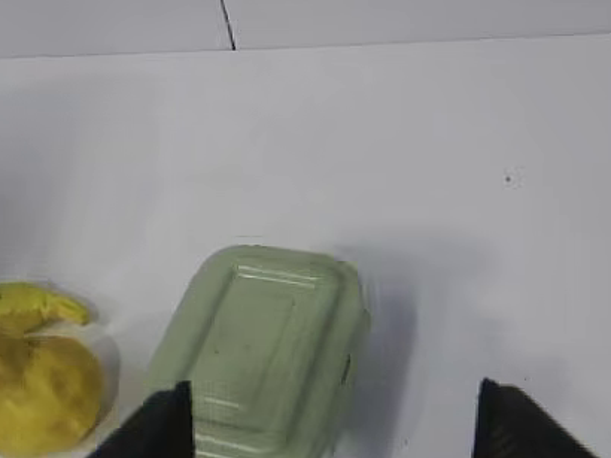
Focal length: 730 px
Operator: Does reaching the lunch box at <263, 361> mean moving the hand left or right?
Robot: left
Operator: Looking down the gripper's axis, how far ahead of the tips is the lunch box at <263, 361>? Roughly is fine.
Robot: 229 millimeters
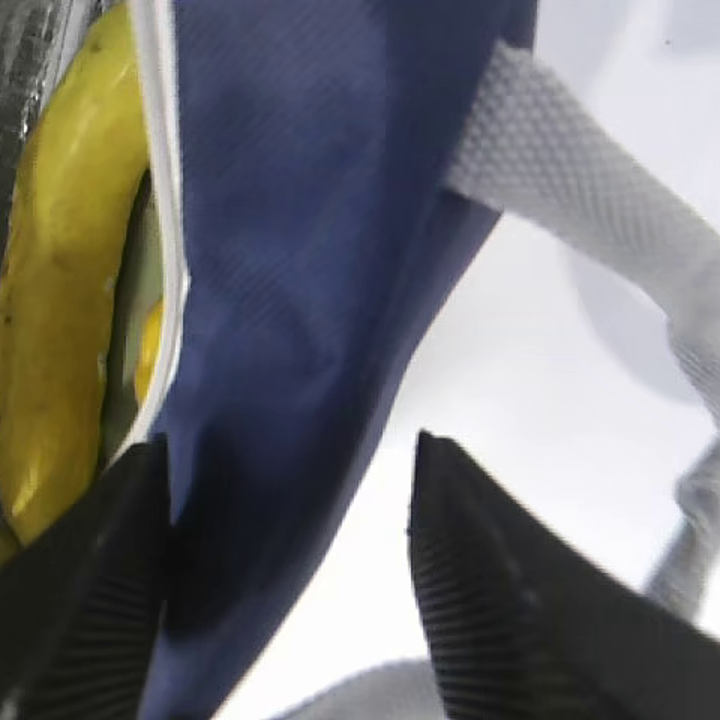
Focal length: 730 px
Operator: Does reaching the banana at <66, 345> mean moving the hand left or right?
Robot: left
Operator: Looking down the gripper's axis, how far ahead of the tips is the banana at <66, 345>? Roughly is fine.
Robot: 125 millimeters
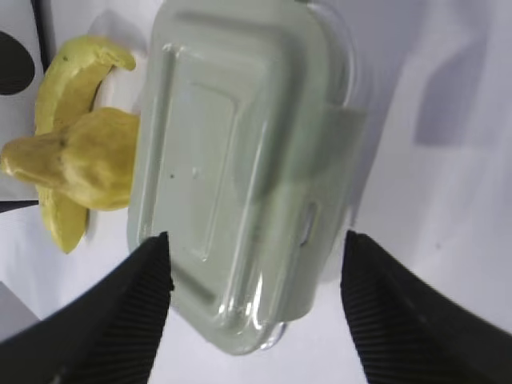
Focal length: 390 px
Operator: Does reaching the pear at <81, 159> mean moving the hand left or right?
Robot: left
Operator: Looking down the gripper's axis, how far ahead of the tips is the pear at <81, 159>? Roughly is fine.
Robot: 121 millimeters
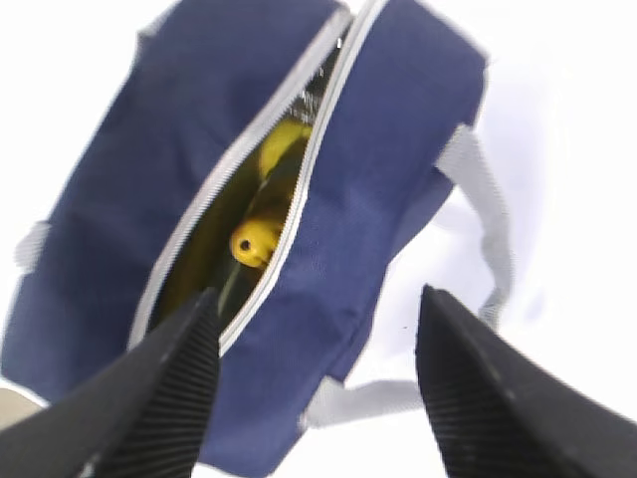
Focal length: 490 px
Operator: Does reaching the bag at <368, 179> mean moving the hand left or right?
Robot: right
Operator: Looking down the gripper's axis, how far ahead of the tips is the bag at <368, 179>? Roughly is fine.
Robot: 70 millimeters
